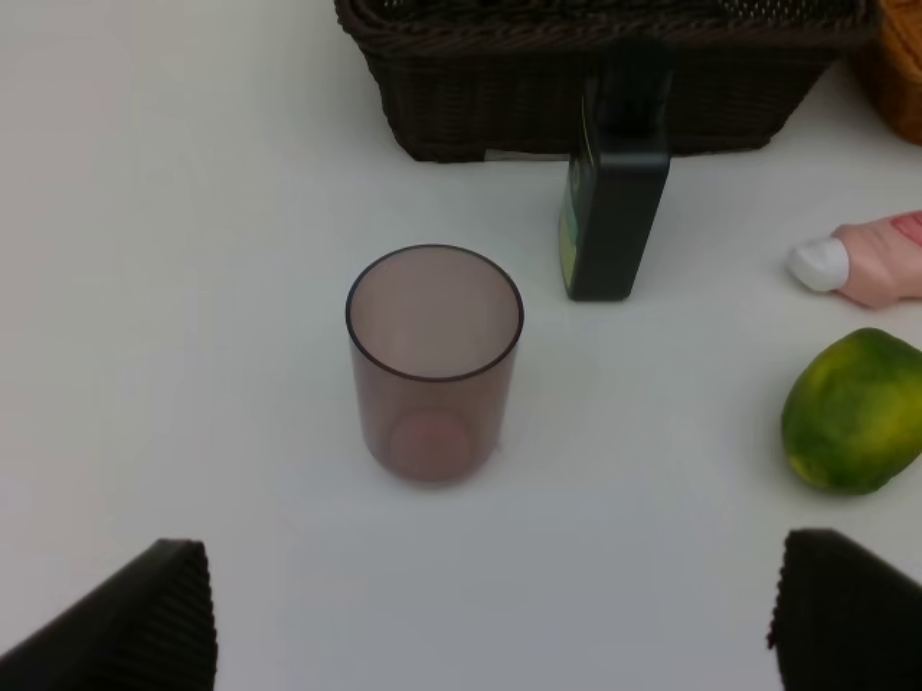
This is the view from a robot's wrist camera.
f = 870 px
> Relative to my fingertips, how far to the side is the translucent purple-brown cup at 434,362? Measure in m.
left 0.018 m
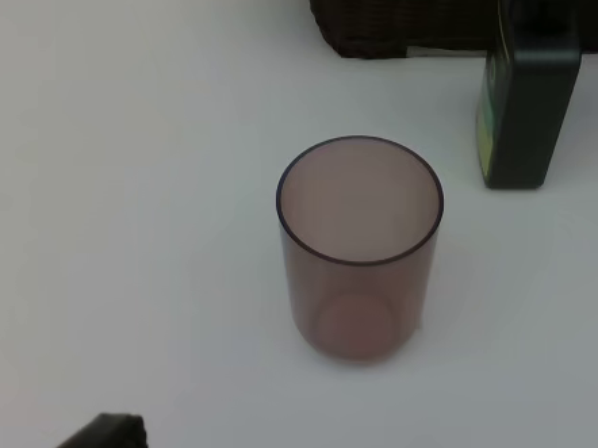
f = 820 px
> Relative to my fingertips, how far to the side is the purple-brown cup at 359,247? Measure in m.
left 0.018 m
